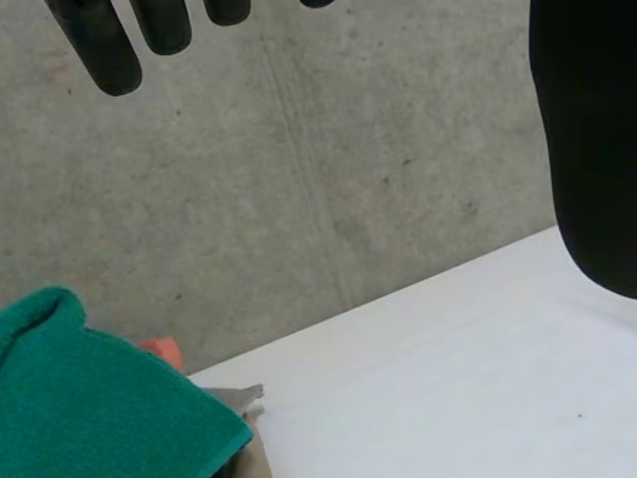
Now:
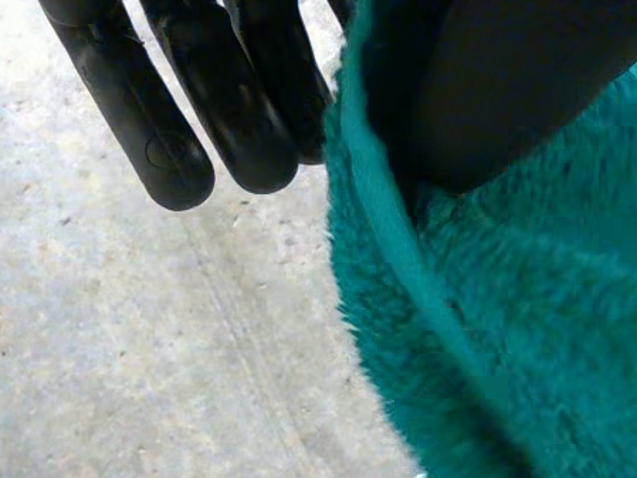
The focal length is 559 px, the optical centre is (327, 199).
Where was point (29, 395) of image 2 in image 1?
[91, 134]
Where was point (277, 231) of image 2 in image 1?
[342, 21]
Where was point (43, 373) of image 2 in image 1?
[105, 118]
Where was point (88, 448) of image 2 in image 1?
[141, 192]
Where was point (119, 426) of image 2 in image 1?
[171, 178]
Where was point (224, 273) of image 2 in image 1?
[284, 53]
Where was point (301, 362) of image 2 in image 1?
[345, 154]
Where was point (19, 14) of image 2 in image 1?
out of view
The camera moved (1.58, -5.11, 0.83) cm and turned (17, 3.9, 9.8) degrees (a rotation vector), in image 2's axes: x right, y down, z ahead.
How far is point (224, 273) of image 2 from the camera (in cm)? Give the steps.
Same point in image 1: (284, 53)
Lens distortion: small
With the camera's turn undone = (284, 53) rotated by (-17, -3.9, -9.8) degrees = (237, 233)
Disparity in y = 233 - 273 = -40 px
Pixels from centre = 233 - 199 = 34 px
Depth = (focal length * move down - pixels from centre * move ahead) / disparity = (559 * (-5.11) - 34 * 0.83) / (-40) = (-2856.49 - 28.22) / (-40) = -2884.71 / (-40) = 72.1 cm
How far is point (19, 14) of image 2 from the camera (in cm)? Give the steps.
Same point in image 1: out of view, so can't triangulate
Depth by eye ~ 70.6 cm
